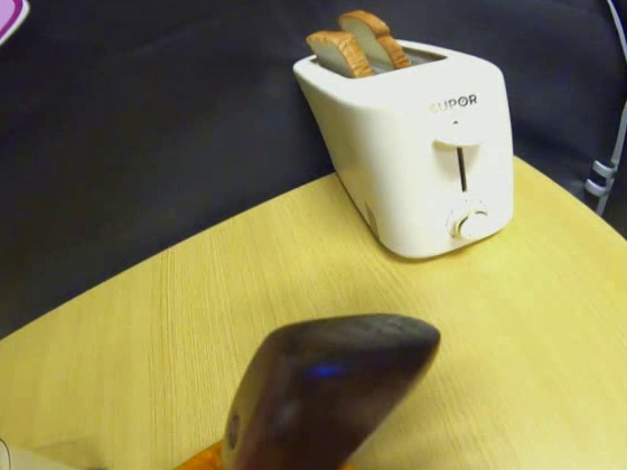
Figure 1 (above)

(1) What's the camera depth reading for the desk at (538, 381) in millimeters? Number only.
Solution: 195
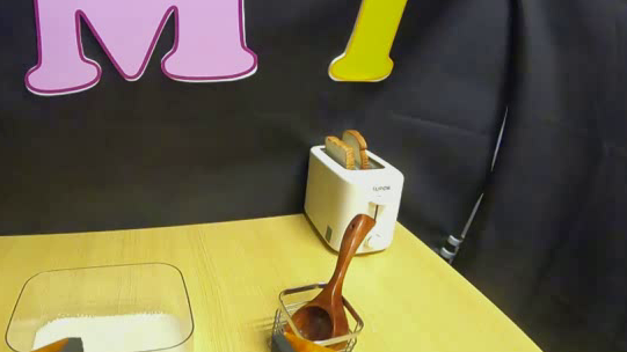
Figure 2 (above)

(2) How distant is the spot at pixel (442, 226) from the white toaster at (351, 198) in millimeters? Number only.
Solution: 469
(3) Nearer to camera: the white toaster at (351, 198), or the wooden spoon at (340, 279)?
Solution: wooden spoon
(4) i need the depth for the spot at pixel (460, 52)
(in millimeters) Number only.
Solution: 785
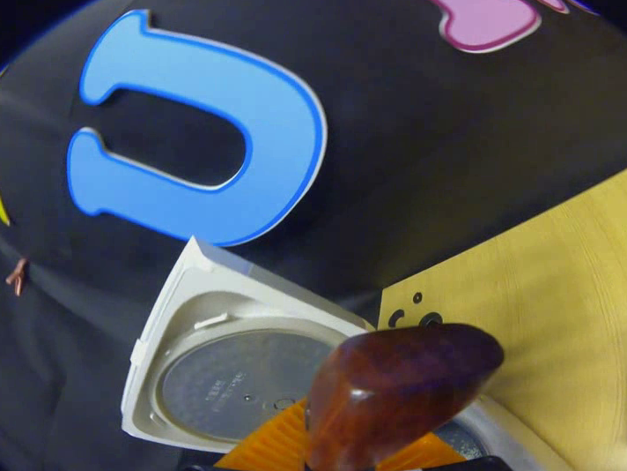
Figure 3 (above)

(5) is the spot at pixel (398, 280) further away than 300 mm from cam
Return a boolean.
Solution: True
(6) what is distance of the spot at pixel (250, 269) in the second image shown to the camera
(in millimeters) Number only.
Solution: 617
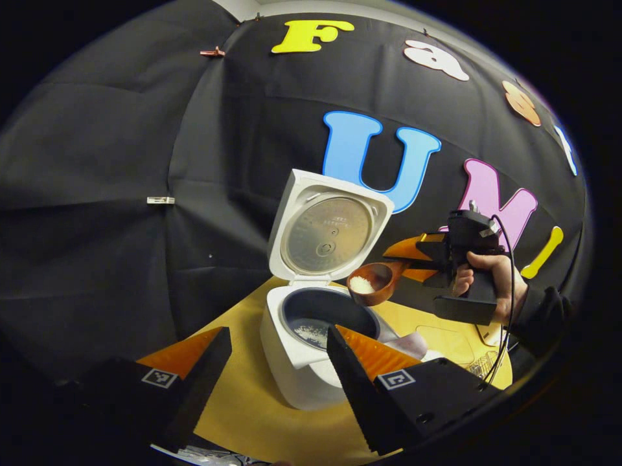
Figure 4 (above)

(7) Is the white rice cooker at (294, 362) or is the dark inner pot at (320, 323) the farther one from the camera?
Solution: dark inner pot
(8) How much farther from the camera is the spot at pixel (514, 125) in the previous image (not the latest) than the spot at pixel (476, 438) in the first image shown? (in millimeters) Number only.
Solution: 43
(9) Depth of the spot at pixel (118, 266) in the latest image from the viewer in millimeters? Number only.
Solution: 420
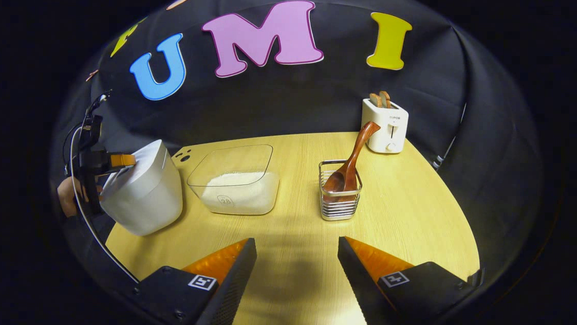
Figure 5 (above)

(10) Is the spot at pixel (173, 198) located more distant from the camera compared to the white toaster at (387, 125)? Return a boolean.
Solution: False
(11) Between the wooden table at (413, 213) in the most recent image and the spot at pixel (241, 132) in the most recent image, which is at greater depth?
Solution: spot at pixel (241, 132) in the most recent image
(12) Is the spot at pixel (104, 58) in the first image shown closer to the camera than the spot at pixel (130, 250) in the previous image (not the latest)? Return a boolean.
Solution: True
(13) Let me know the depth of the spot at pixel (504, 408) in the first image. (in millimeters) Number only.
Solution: 190
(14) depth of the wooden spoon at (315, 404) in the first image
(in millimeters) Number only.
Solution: 55
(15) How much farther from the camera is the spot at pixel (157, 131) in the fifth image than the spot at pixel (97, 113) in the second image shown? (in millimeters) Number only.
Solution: 125
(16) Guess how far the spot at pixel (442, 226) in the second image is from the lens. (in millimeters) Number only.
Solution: 987
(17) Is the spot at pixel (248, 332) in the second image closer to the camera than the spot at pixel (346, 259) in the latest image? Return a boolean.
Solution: False
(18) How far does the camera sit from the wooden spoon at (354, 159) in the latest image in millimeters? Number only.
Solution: 317
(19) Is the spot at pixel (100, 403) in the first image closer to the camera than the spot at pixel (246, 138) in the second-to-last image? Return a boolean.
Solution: True
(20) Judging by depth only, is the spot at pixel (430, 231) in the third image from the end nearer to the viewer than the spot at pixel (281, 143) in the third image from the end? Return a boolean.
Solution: False
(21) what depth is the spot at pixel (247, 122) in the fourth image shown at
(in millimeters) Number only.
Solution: 581
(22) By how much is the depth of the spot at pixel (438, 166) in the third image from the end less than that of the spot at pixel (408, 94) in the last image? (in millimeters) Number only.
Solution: 201
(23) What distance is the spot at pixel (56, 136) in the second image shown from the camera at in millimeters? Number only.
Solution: 490
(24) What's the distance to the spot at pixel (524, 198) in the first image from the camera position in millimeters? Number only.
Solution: 327
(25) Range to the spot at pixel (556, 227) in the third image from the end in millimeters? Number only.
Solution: 334
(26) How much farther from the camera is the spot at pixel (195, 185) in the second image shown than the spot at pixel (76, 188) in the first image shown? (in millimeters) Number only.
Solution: 357
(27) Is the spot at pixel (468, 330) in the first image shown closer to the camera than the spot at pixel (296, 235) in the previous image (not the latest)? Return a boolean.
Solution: True
